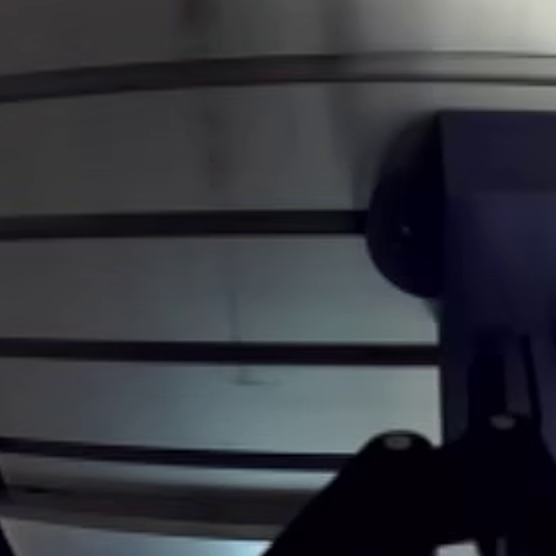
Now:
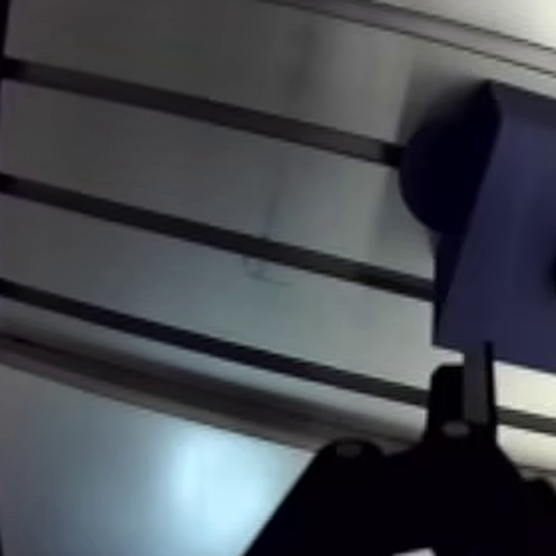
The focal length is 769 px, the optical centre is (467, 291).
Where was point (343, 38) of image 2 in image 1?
[252, 107]
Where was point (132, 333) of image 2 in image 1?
[138, 463]
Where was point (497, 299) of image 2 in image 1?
hidden
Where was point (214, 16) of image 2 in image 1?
[106, 122]
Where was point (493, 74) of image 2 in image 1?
[440, 101]
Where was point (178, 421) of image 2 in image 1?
[213, 541]
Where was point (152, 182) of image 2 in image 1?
[104, 312]
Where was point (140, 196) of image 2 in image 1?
[97, 329]
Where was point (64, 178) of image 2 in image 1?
[17, 328]
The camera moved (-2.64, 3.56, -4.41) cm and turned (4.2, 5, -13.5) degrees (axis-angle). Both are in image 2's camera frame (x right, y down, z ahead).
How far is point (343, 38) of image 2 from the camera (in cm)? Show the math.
Match in image 1: (252, 107)
Lens distortion: too large to triangulate
Depth ≈ 26.4 cm
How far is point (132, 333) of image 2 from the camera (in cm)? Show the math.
Match in image 1: (138, 463)
Lens distortion: too large to triangulate
Depth ≈ 31.3 cm
